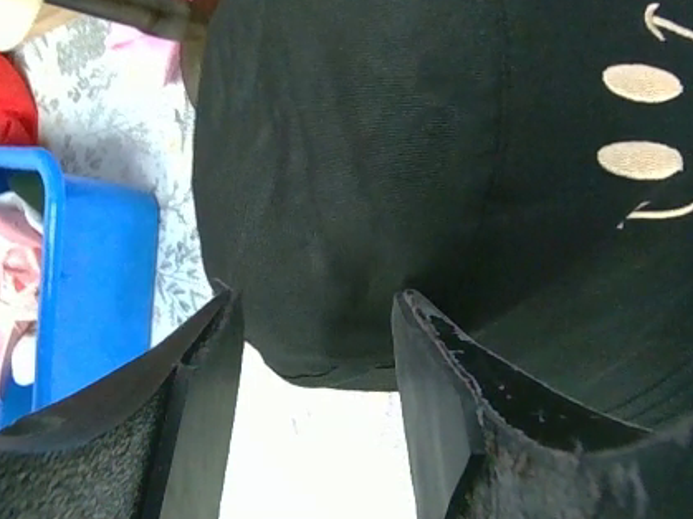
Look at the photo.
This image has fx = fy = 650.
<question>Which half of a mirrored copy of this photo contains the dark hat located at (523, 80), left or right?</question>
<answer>left</answer>
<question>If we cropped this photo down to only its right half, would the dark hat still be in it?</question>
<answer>yes</answer>
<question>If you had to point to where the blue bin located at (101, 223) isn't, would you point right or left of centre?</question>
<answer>right</answer>
